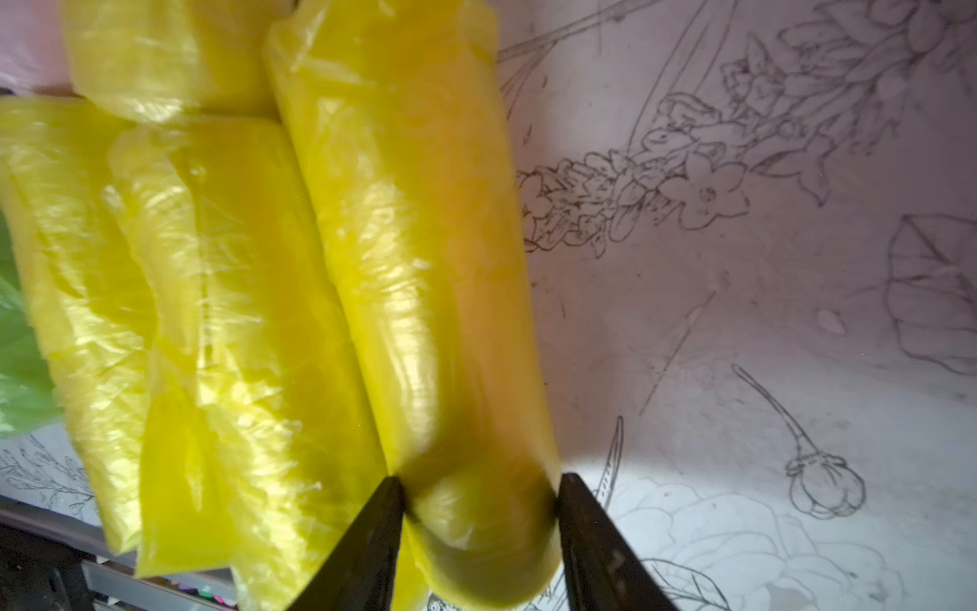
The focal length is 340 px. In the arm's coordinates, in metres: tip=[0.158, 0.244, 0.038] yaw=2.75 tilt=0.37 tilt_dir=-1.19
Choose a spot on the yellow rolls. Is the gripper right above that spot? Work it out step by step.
Yellow rolls: pixel (413, 266)
Where the gripper would land: (482, 495)
Offset right in the picture ≈ -0.013 m
Offset up in the picture ≈ 0.061 m
Picture right, in the arm's axes = (cos(yaw), sin(yaw)) = (cos(2.75), sin(2.75)) = (-0.924, 0.382)
Picture up, in the arm's axes = (-sin(yaw), cos(yaw)) = (-0.382, -0.924)
Move = offset right × picture right + offset up × picture up = -0.013 × (-0.924, 0.382) + 0.061 × (-0.382, -0.924) = (-0.011, -0.061) m
Goal = tip + move = (0.158, 0.244) + (-0.011, -0.061) = (0.147, 0.183) m
Distance to move = √((-0.011)² + (-0.061)²) = 0.062 m
Lined up (within 0.02 m)? 0.062 ≥ 0.02, so no
